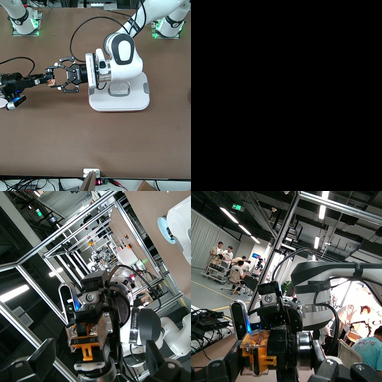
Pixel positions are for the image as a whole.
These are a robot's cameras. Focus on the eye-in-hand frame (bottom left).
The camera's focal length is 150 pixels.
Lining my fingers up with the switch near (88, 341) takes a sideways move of 0.013 metres to the left.
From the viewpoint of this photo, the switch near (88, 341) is 0.149 metres away.
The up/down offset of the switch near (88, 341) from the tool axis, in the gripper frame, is 0.008 metres up.
